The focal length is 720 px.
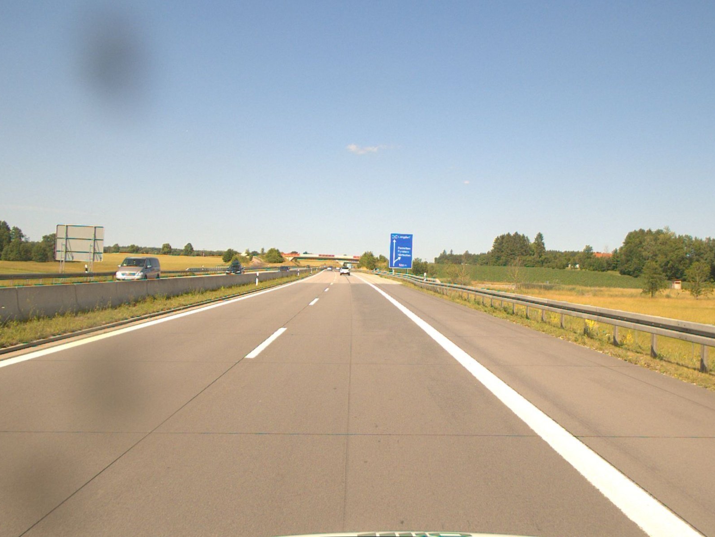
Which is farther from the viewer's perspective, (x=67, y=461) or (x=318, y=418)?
(x=318, y=418)

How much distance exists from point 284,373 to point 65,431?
13.6ft

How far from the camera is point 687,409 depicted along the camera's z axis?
7.99 meters

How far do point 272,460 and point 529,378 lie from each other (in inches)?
211

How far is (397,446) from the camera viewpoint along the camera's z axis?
6296 millimetres

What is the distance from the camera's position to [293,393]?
28.9 feet

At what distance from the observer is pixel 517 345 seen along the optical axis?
1454 cm

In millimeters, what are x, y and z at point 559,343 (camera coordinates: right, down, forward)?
(4255, 1492, 15070)

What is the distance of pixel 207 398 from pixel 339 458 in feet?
9.81

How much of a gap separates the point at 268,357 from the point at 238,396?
12.1 ft

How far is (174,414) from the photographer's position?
7480mm

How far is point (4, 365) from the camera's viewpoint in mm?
11353

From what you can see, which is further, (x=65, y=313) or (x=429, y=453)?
(x=65, y=313)

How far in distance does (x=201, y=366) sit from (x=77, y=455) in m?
5.24

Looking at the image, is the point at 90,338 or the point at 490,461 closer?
the point at 490,461

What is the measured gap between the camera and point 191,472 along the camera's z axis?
5.44 m

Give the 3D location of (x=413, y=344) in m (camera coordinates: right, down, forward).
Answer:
(1.13, 1.46, 14.59)

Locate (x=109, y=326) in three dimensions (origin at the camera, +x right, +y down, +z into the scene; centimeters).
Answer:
(-638, 143, 1875)

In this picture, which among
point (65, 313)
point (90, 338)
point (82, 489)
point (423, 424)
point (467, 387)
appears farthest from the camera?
point (65, 313)

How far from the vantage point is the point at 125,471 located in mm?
5466

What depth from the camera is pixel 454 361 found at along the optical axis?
469 inches

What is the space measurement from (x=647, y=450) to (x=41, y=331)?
1284 cm

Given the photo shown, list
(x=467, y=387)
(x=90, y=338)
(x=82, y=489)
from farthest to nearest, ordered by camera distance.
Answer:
(x=90, y=338)
(x=467, y=387)
(x=82, y=489)
